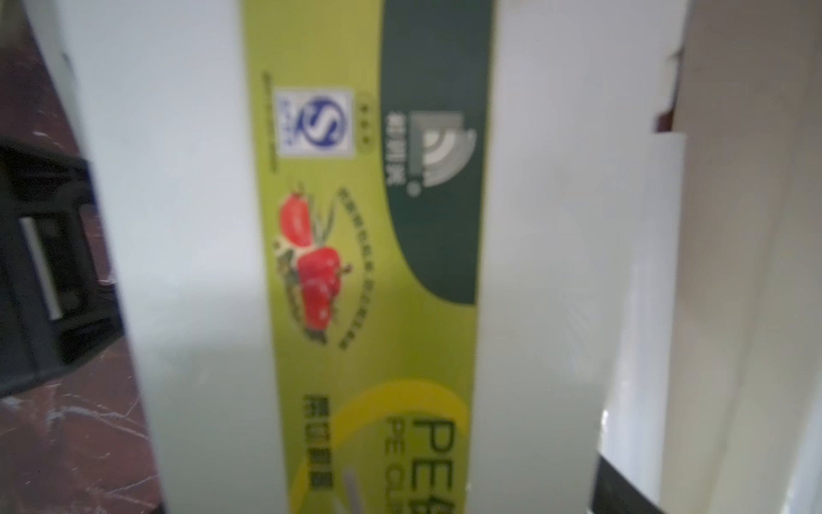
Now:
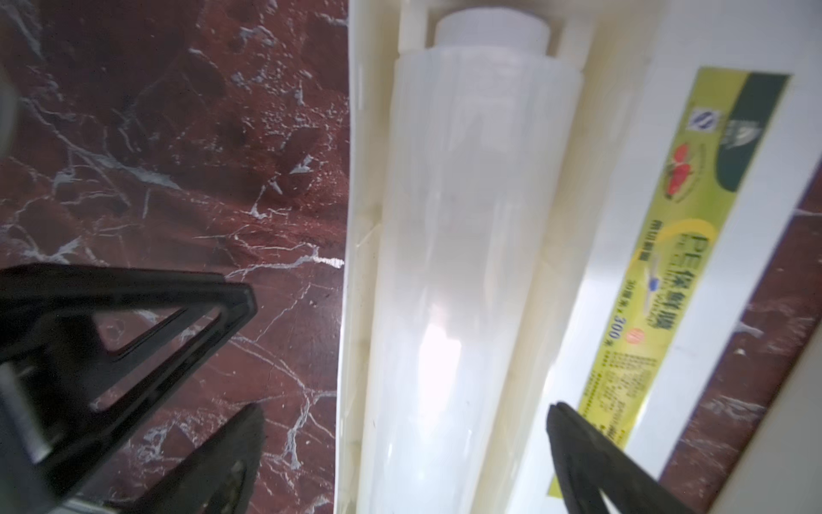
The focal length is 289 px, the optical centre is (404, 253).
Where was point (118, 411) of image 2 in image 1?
moved
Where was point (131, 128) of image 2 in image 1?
out of view
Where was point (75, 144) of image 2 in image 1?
out of view
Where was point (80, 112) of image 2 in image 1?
out of view
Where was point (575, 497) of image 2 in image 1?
on the gripper
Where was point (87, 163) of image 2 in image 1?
out of view
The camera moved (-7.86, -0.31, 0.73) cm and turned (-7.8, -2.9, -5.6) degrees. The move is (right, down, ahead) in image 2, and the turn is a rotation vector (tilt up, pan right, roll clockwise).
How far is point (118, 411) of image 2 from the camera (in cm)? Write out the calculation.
In image 1: it moved, so can't triangulate
Depth: about 10.0 cm
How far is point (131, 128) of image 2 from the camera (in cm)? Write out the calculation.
In image 1: out of view, so can't triangulate
Depth: about 18.0 cm
